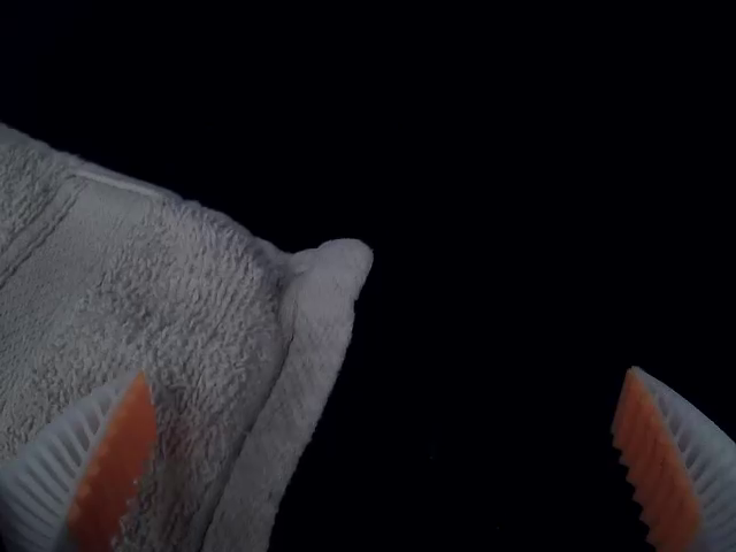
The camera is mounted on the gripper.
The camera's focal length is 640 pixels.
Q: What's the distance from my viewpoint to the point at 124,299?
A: Approximately 12.8 cm.
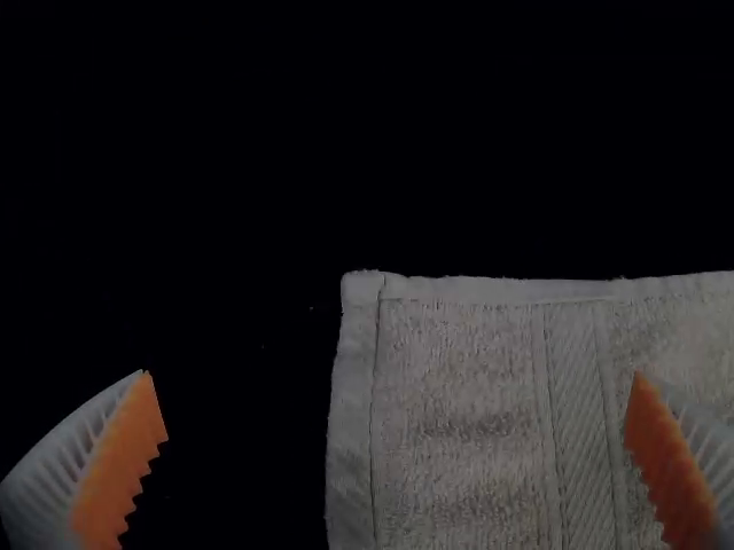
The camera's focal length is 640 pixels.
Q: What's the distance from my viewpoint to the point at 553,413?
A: Approximately 18.2 cm.
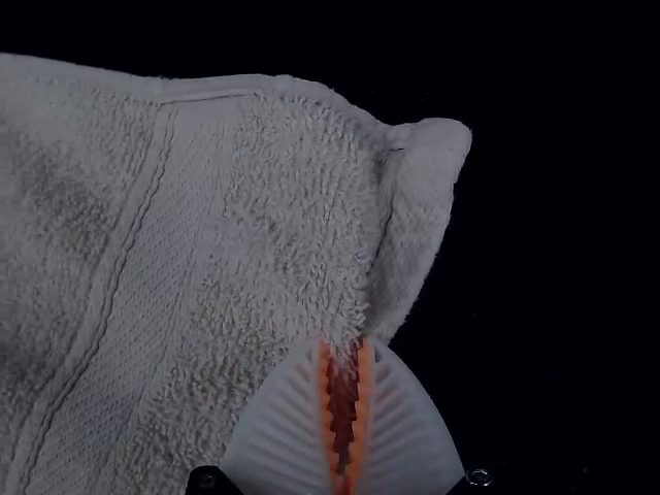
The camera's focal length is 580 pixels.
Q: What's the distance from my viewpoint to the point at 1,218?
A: Approximately 14.1 cm.
